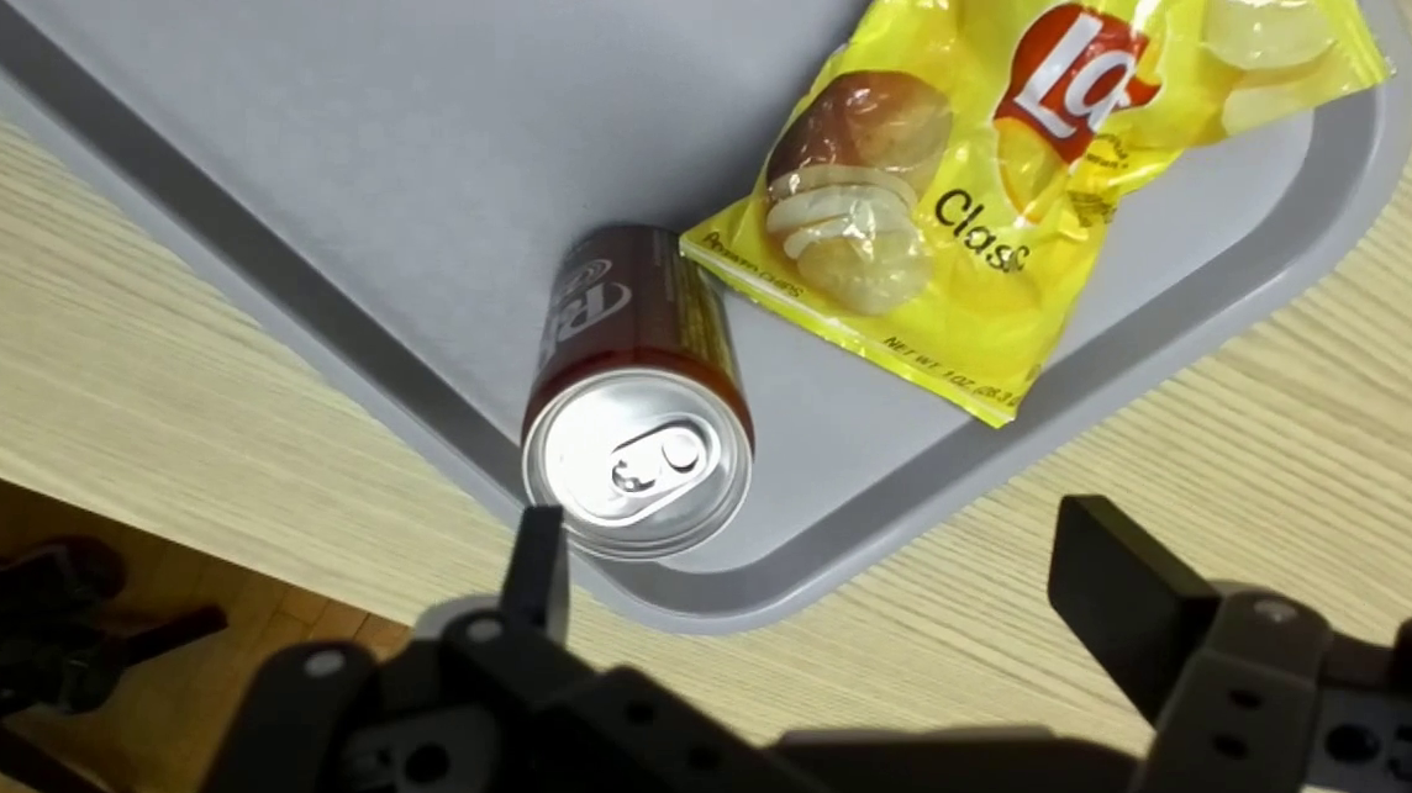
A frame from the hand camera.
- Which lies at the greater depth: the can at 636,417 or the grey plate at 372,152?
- I think the grey plate.
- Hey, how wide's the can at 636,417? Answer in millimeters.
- Around 49 mm across.
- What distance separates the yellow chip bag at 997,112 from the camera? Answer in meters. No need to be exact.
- Approximately 0.23 m.
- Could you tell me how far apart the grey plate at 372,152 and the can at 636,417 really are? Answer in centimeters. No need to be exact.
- Roughly 14 cm in a straight line.
